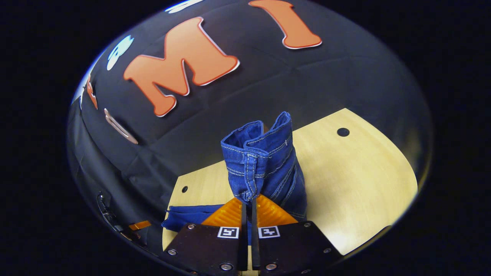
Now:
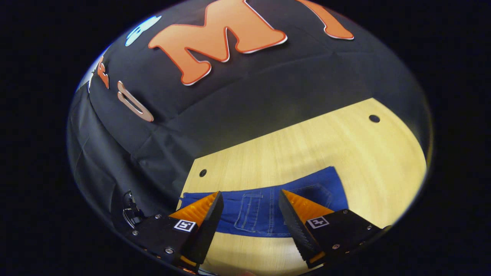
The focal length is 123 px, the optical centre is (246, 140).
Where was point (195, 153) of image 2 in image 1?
[177, 172]
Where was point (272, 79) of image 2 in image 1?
[230, 107]
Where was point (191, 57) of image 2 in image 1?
[159, 91]
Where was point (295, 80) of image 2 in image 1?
[252, 105]
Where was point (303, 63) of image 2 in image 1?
[259, 88]
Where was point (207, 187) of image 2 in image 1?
[188, 202]
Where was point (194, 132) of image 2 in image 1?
[173, 153]
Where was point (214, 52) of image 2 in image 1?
[176, 87]
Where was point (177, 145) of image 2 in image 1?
[160, 164]
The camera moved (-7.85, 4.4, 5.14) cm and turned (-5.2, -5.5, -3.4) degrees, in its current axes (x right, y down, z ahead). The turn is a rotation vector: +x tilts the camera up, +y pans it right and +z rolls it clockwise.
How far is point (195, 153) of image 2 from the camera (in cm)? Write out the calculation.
Same point in image 1: (177, 172)
Lens distortion: too large to triangulate
Depth by eye ~ 59.8 cm
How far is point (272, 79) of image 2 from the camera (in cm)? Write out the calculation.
Same point in image 1: (230, 107)
Lens distortion: too large to triangulate
Depth by eye ~ 29.3 cm
